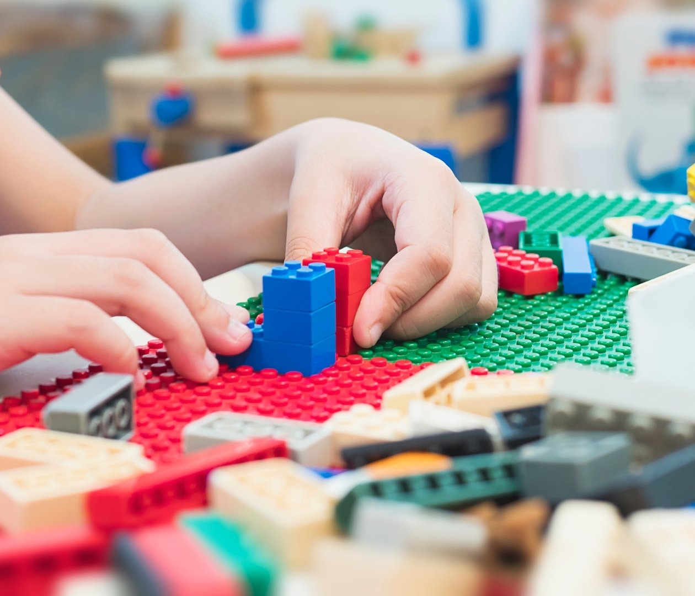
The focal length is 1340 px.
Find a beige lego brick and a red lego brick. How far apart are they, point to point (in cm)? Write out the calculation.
Beige lego brick: at (276, 505), depth ≈ 22.6 cm
Red lego brick: at (171, 485), depth ≈ 24.5 cm
Difference in the image plane ≈ 2.0 cm
Depth difference = 24.5 − 22.6 = 1.9 cm
Total distance = √(difference in the image plane² + depth difference²) = √(2.0² + 1.9²) = 2.8 cm
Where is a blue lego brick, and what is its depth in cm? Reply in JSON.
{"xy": [299, 287], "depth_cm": 34.0}
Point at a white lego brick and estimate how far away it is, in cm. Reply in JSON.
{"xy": [253, 427], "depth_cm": 28.0}
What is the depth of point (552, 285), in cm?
43.3
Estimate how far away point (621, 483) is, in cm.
22.5
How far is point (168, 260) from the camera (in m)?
0.337
